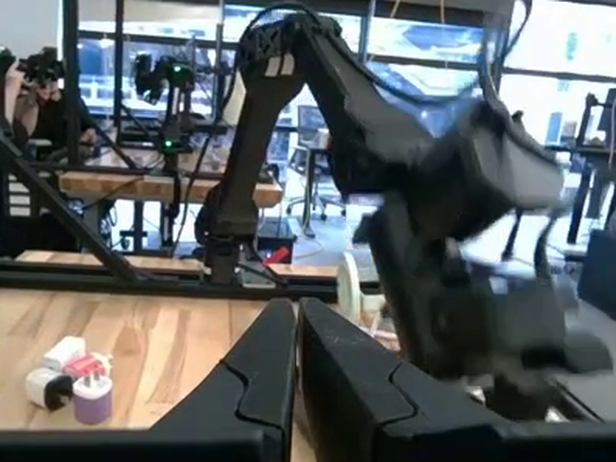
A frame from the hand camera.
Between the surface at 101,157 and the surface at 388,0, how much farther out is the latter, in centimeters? 232.0 centimetres
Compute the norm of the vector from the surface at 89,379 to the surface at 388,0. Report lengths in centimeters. 443.0 centimetres
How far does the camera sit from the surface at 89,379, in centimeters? 44.5 centimetres
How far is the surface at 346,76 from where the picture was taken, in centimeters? 41.7 centimetres
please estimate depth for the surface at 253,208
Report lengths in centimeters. 74.4 centimetres
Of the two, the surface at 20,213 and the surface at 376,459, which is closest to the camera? The surface at 376,459
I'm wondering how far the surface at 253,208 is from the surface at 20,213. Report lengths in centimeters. 129.2 centimetres
